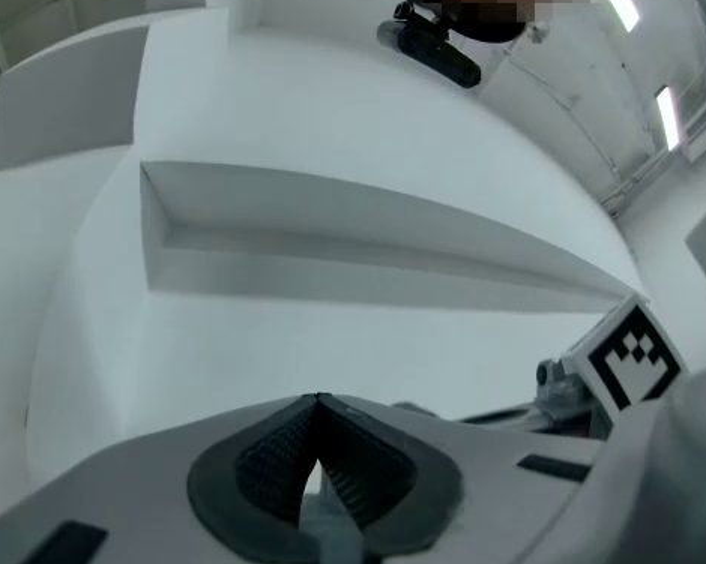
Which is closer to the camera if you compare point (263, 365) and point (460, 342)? point (263, 365)
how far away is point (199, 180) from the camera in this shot 29 centimeters
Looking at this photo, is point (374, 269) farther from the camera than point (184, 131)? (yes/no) yes
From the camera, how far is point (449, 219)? 46 centimeters
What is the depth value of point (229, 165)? 28 centimeters
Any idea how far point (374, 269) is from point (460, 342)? 26 centimeters
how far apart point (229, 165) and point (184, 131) 10 centimeters
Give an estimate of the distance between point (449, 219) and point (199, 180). 47 centimeters
